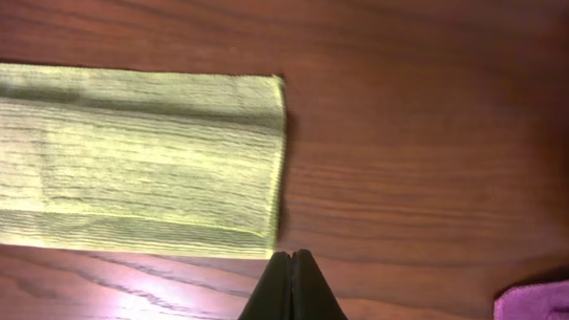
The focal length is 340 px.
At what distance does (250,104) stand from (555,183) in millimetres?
227

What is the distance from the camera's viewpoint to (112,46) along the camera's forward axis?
9.47 inches

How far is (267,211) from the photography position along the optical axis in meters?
0.241

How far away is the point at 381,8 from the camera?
241 mm

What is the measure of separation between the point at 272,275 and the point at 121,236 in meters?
0.198

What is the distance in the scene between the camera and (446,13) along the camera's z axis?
241mm

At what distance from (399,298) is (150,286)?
0.176m

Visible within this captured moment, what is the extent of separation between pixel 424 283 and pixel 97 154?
0.248 metres

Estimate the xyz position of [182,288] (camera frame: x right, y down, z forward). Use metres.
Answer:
(-0.072, 0.090, 0.243)

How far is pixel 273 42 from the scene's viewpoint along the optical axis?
24.1cm

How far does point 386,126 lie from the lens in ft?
0.793

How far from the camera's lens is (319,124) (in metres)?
0.242

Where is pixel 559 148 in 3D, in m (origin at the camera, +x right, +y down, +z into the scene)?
(0.198, -0.008, 0.242)

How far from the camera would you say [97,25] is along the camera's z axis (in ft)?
0.788

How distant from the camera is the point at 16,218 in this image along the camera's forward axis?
0.241m

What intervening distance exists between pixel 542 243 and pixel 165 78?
0.295 m

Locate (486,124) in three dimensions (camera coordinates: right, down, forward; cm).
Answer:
(14.5, -2.6, 24.2)

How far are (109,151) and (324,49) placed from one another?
0.550 ft
